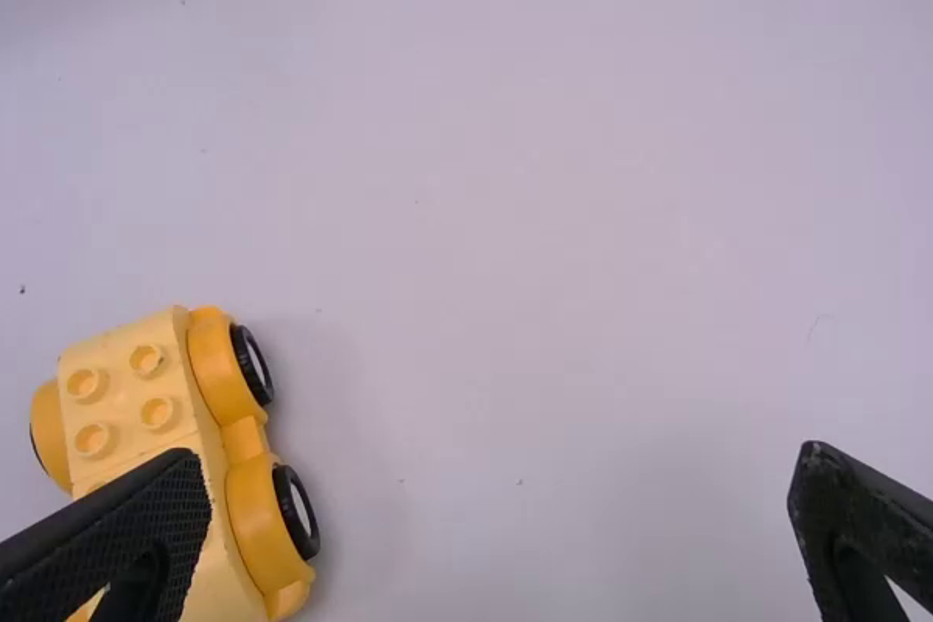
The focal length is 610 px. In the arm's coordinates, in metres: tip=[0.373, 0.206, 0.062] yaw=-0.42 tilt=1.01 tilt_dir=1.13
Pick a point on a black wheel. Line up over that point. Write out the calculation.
Black wheel: at (291, 493)
Spot straight below the gripper: (487, 553)
Offset right in the image ≈ -0.054 m
Offset up in the image ≈ 0.012 m
Image right, in the arm's axes = (cos(yaw), sin(yaw)) = (cos(-0.42), sin(-0.42)) = (0.913, -0.408)
Image up, in the arm's axes = (-sin(yaw), cos(yaw)) = (0.408, 0.913)
Move = offset right × image right + offset up × image up = -0.054 × (0.913, -0.408) + 0.012 × (0.408, 0.913) = (-0.044, 0.033) m
Target = tip + move = (0.373, 0.206) + (-0.044, 0.033) = (0.329, 0.239) m
Distance to move = √((-0.044)² + 0.033²) = 0.055 m
Lined up to begin with (within 0.02 m)? 0.055 ≥ 0.02, so no
